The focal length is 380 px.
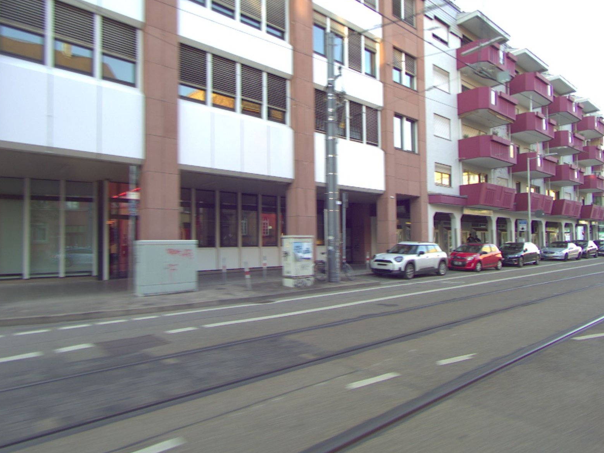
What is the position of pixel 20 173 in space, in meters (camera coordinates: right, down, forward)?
(-9.69, -1.76, 12.61)

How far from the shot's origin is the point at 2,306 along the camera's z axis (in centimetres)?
864

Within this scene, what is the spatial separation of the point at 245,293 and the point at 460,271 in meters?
12.5

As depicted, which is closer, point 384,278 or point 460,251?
point 384,278

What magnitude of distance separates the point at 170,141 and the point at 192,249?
3.38 m

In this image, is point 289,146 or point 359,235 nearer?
point 289,146

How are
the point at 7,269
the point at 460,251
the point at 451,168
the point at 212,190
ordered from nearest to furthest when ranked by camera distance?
the point at 7,269 < the point at 212,190 < the point at 460,251 < the point at 451,168

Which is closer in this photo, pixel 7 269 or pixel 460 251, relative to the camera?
pixel 7 269

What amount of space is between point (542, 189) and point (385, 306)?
94.4 feet

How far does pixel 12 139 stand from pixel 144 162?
10.7 ft

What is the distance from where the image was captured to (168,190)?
38.4ft

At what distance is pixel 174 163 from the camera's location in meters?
11.8

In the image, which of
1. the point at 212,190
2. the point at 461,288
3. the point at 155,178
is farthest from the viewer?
the point at 212,190

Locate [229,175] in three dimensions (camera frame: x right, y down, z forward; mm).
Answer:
(-2627, -1785, 13660)

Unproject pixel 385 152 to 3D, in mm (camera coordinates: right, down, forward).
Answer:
(4217, -3563, 19468)

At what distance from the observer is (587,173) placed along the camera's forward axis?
38.5 meters

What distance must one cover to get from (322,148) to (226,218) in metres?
7.44

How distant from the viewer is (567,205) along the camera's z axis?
34.5 metres

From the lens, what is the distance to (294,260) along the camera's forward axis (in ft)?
41.7

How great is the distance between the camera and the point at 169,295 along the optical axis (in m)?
10.6

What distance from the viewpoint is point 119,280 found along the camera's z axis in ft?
43.7

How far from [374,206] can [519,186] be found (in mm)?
17725

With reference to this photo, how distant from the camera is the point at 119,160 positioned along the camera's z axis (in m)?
10.9
